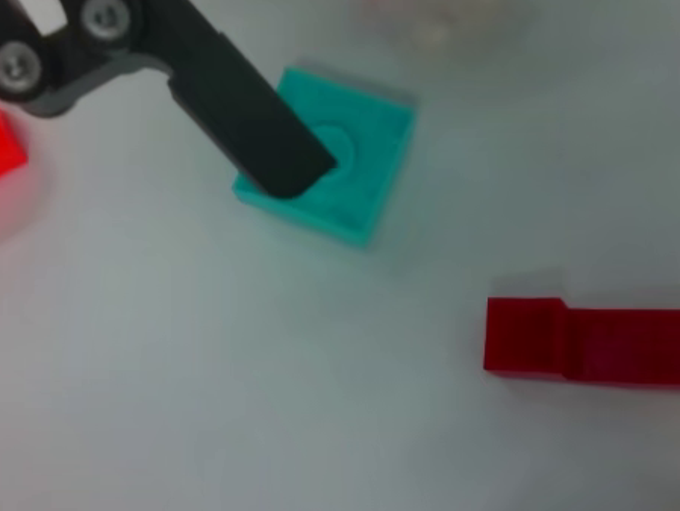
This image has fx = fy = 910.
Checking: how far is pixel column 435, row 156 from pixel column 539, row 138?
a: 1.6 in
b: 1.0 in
b
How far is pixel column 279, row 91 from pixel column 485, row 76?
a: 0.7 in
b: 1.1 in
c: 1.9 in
c
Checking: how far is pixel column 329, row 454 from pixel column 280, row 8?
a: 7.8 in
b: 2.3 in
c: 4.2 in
c
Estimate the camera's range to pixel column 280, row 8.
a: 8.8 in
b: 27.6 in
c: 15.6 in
a
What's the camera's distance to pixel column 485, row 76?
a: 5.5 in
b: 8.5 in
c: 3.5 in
b
